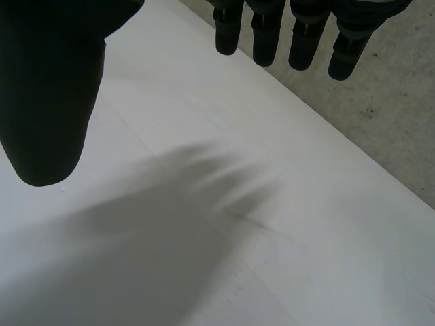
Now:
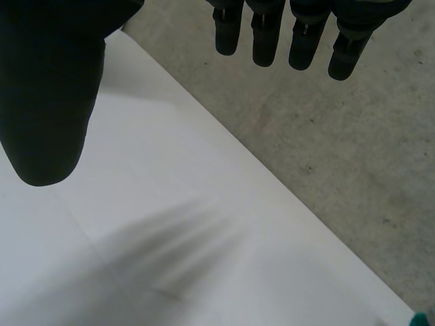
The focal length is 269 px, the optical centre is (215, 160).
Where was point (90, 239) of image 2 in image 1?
[159, 161]
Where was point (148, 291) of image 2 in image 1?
[228, 216]
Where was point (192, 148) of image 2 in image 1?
[244, 89]
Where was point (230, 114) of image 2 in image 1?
[276, 59]
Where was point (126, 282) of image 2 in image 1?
[204, 205]
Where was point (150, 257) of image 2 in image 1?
[223, 183]
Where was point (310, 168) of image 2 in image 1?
[372, 111]
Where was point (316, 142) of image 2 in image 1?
[380, 81]
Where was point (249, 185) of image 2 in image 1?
[307, 129]
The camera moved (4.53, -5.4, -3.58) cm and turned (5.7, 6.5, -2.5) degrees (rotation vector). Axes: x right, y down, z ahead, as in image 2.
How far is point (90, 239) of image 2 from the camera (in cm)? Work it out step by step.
Match in image 1: (159, 161)
Lens distortion: small
With the camera's turn undone = (159, 161) rotated by (-5.7, -6.5, 2.5) degrees = (125, 185)
Disparity in y = 185 - 239 = -54 px
Pixels from centre = 185 - 160 = 25 px
Depth = (focal length × move down - pixels from centre × move ahead) / disparity = (269 × (-5.4) - 25 × (-3.58)) / (-54) = (-1452.6 - (-89.5)) / (-54) = -1363.1 / (-54) = 25.2 cm
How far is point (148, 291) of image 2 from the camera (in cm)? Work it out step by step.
Match in image 1: (228, 216)
Lens distortion: small
With the camera's turn undone = (228, 216) rotated by (-5.7, -6.5, 2.5) degrees = (194, 245)
Disparity in x = 194 - 148 = 46 px
Pixels from centre = 194 - 215 = -21 px
Depth = (focal length × move right - pixels from centre × move ahead) / disparity = (269 × 4.53 - (-21) × (-3.58)) / 46 = (1218.57 - 75.18) / 46 = 1143.39 / 46 = 24.9 cm
